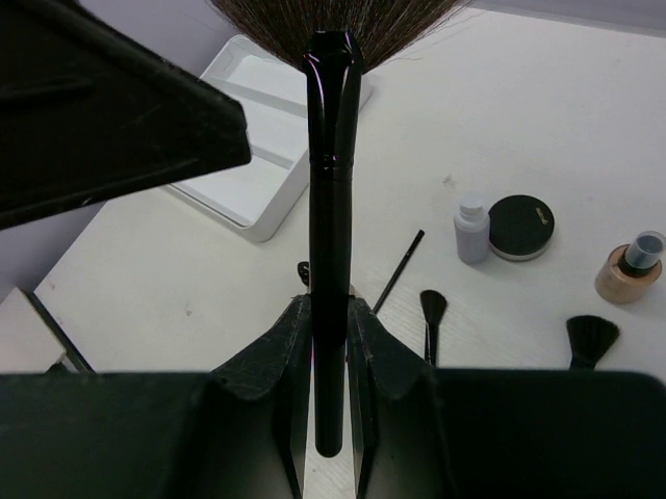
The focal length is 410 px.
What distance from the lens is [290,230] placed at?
514 mm

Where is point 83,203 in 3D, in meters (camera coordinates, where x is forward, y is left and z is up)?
(0.092, 0.056, 0.010)

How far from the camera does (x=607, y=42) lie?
0.466 metres

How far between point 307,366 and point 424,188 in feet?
1.272

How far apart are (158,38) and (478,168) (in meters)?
0.543

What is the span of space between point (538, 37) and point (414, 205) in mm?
268

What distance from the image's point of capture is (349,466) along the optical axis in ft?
1.250

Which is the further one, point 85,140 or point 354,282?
point 354,282

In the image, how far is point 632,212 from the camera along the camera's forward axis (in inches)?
15.15

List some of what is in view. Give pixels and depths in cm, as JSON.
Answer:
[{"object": "large brush", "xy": [331, 208], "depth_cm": 13.0}, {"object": "white ridged rectangular tray", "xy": [245, 208], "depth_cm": 55.0}]

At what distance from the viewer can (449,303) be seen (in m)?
0.411

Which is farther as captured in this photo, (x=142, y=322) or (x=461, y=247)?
(x=142, y=322)

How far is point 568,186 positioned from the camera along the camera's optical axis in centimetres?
41.5

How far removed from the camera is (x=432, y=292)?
0.406m

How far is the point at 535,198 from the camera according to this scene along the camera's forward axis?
1.295 ft

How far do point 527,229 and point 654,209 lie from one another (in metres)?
0.118

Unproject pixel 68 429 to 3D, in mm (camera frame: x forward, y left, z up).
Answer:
(31, 20, -14)

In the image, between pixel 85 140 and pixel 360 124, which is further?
pixel 360 124
